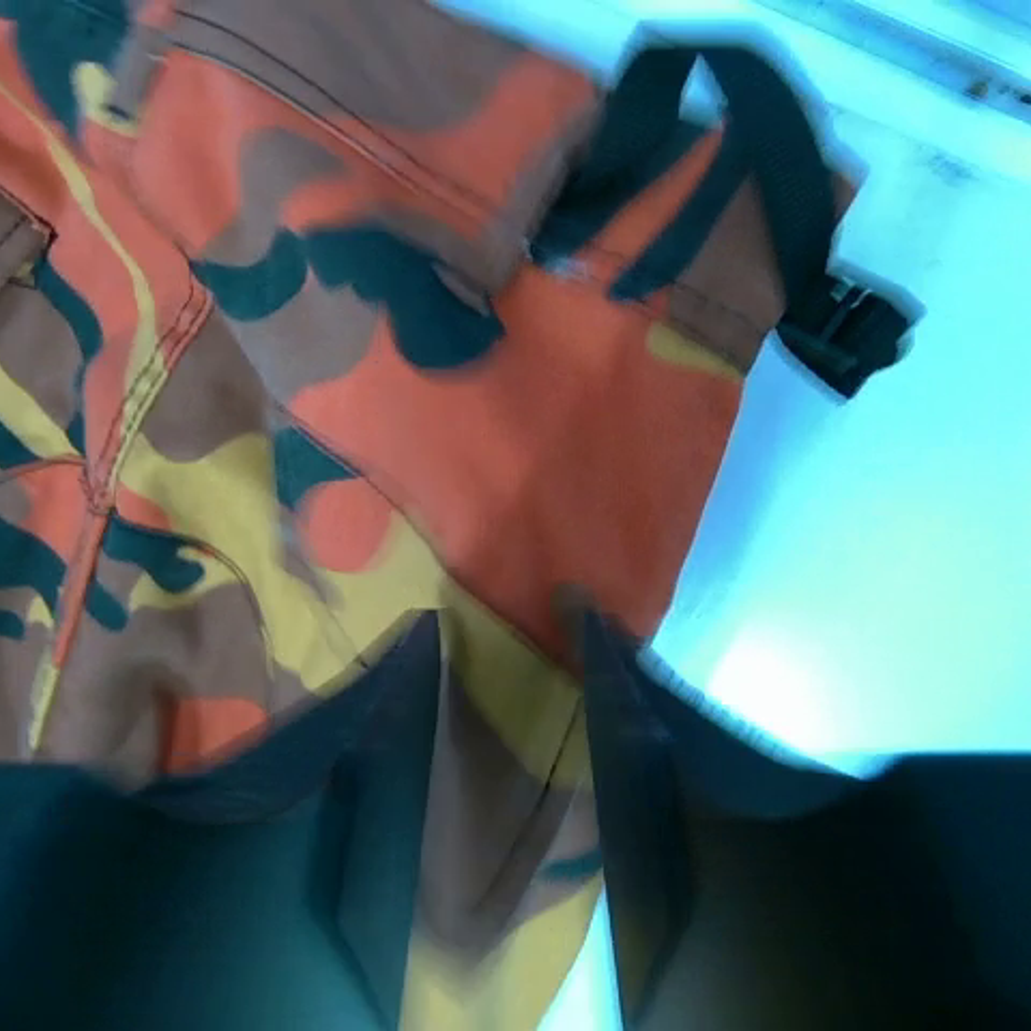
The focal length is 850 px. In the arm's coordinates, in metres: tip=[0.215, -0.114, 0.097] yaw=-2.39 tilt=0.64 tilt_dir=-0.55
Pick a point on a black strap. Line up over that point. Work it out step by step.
Black strap: at (789, 162)
Where the gripper would land: (531, 588)
Gap right in the picture ≈ 0.051 m
Gap up in the picture ≈ 0.087 m
Picture right, in the arm's axes = (cos(yaw), sin(yaw)) = (cos(-2.39), sin(-2.39)) = (-0.731, -0.683)
Picture up, in the arm's axes = (-sin(yaw), cos(yaw)) = (0.683, -0.731)
Move = gap right × picture right + gap up × picture up = 0.051 × (-0.731, -0.683) + 0.087 × (0.683, -0.731) = (0.022, -0.098) m
Goal = tip + move = (0.215, -0.114) + (0.022, -0.098) = (0.237, -0.212) m
Distance to move = √(0.022² + (-0.098)²) = 0.100 m
Lined up to begin with (within 0.02 m)? 0.100 ≥ 0.02, so no
